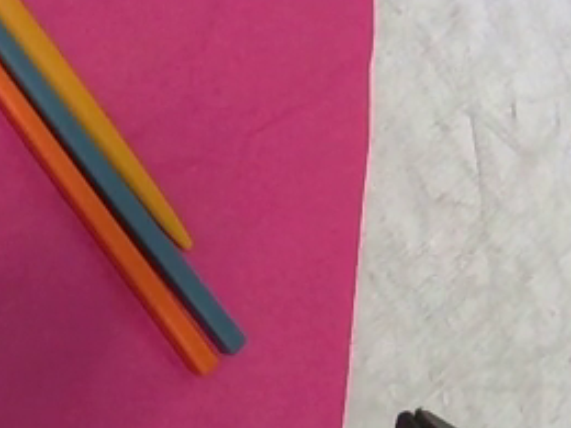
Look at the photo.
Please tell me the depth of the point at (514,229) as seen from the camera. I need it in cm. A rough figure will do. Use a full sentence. The point at (514,229) lies at roughly 31 cm from the camera.
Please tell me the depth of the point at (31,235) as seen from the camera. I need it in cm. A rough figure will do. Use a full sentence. The point at (31,235) lies at roughly 22 cm from the camera.
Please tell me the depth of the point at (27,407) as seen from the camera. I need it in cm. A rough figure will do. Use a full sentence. The point at (27,407) lies at roughly 21 cm from the camera.
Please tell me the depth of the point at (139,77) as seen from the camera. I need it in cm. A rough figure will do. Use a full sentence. The point at (139,77) lies at roughly 24 cm from the camera.
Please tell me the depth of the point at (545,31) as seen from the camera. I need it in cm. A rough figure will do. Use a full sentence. The point at (545,31) lies at roughly 33 cm from the camera.
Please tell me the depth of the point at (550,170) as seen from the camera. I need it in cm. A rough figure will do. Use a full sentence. The point at (550,170) lies at roughly 33 cm from the camera.
